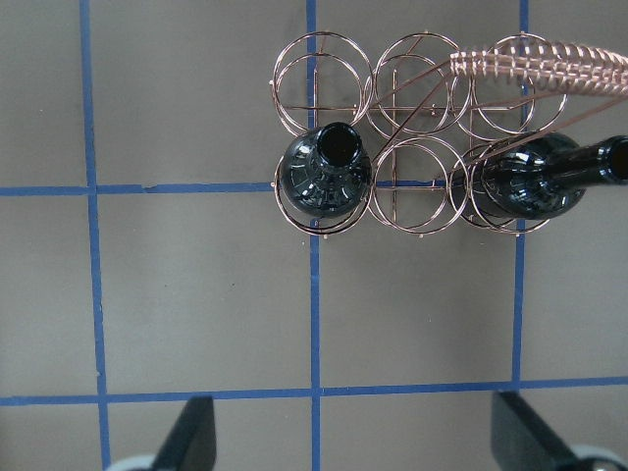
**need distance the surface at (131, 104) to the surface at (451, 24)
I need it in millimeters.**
363 mm

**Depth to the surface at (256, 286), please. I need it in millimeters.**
518 mm

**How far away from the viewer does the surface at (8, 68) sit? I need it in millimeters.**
484 mm

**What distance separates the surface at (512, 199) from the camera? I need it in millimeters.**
363 mm

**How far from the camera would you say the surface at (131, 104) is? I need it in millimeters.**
494 mm

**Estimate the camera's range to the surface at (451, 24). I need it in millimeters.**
502 mm

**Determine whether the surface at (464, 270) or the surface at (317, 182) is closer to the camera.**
the surface at (317, 182)

